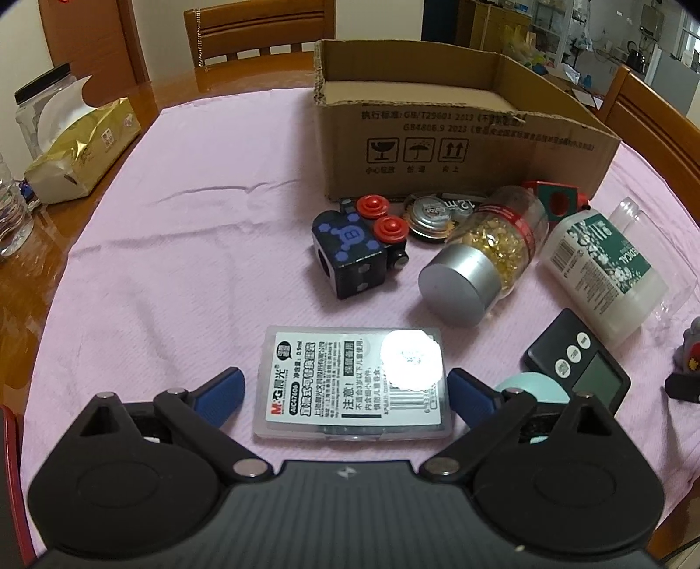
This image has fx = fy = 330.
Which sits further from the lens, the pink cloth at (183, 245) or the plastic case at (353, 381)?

Looks like the pink cloth.

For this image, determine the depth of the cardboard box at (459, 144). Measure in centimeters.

Estimated at 18.8 cm.

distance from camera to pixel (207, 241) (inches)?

Roughly 8.0 in.

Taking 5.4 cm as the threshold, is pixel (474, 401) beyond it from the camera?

yes

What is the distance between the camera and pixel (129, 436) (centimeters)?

6.1 cm or so.

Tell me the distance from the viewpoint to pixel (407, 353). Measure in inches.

Looks like 5.7 in.

